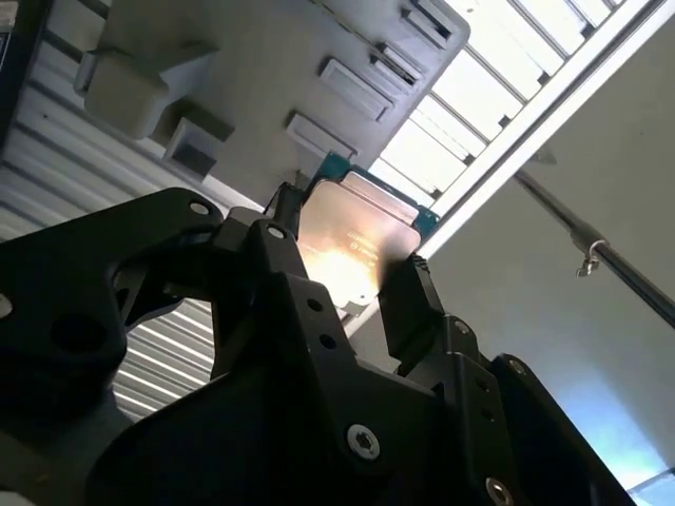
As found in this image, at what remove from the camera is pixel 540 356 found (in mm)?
1654

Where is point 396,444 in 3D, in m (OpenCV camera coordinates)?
(0.009, 0.030, 0.065)

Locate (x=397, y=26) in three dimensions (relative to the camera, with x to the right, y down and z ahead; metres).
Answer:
(0.043, -0.159, 0.292)

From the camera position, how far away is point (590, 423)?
6.196 ft

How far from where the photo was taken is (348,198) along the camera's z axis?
5.31 inches

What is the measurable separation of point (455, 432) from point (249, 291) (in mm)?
55

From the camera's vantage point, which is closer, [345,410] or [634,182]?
[345,410]

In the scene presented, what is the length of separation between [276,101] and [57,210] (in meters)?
0.23

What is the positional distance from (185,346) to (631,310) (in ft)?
5.46

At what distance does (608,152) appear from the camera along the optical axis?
3.985ft

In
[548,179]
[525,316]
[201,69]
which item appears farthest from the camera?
[525,316]

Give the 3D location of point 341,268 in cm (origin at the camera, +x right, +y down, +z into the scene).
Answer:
(0.2, 0.6, 14.9)

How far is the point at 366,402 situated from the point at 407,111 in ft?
0.96

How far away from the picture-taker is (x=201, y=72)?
28.8 cm

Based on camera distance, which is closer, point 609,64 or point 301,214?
point 301,214

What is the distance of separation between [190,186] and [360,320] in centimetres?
21.3

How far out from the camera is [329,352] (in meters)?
0.07

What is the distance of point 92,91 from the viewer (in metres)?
0.18

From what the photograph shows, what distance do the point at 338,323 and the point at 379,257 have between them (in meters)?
0.07

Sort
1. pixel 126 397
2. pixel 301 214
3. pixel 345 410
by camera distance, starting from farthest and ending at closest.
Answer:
pixel 126 397
pixel 301 214
pixel 345 410

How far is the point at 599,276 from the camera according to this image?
1450 millimetres

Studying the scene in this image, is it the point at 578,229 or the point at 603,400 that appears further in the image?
the point at 603,400

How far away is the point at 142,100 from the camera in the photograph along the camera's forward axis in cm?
18.7
